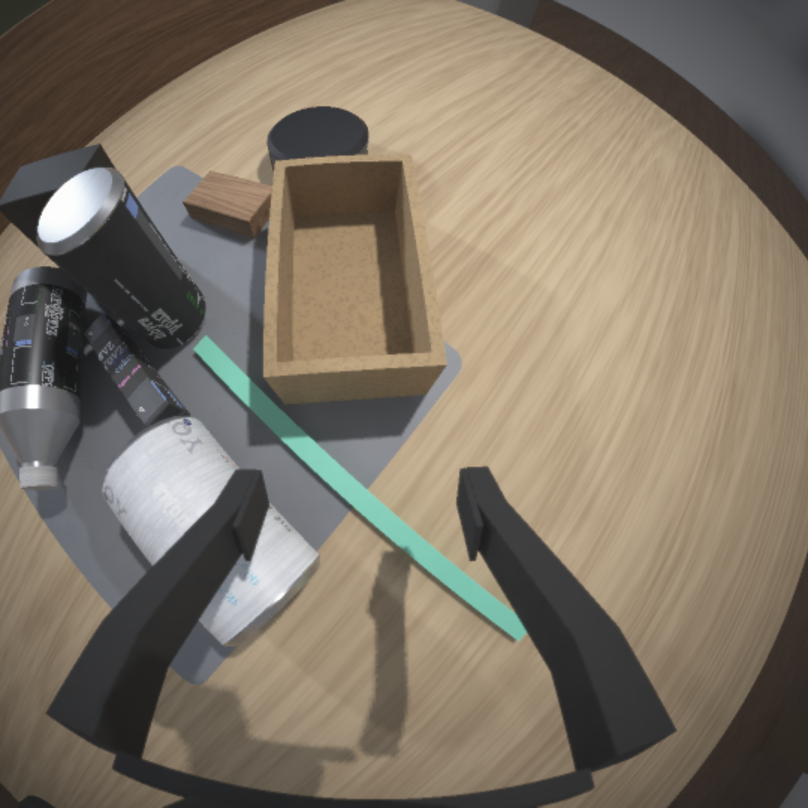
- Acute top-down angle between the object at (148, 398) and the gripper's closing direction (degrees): 44
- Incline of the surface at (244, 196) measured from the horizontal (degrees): 0
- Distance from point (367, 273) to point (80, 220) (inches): 7.4
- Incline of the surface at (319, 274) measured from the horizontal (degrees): 0
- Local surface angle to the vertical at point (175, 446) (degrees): 48
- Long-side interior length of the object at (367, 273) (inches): 5.5
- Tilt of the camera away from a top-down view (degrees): 14
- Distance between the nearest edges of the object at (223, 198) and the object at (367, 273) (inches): 0.5
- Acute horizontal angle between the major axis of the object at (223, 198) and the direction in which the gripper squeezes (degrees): 25
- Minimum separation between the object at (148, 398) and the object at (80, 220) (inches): 0.4
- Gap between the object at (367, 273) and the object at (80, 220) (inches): 2.3
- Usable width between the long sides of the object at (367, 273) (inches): 3.1
